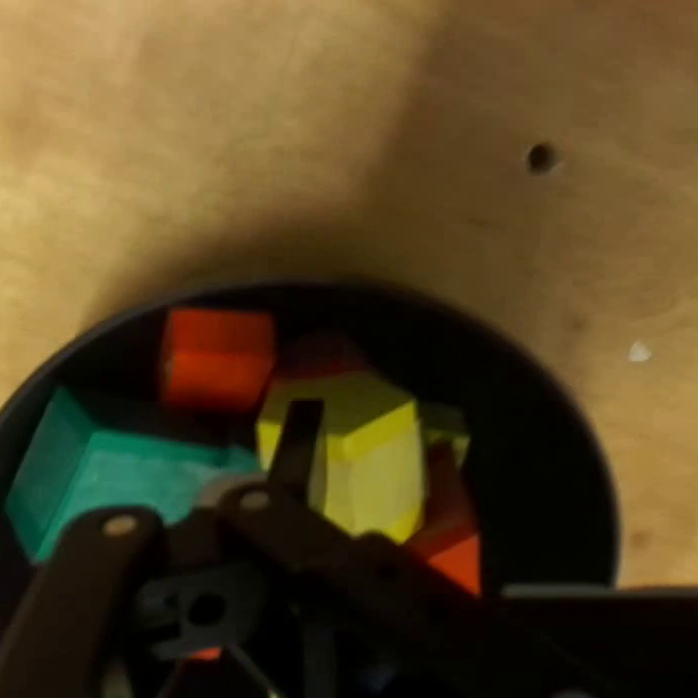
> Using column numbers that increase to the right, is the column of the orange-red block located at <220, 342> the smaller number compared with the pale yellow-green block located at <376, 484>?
yes
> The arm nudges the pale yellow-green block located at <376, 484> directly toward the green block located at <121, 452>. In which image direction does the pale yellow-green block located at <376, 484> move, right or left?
left
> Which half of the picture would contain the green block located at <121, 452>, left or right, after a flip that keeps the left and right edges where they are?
left
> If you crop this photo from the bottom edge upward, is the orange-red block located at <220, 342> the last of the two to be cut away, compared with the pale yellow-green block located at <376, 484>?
yes
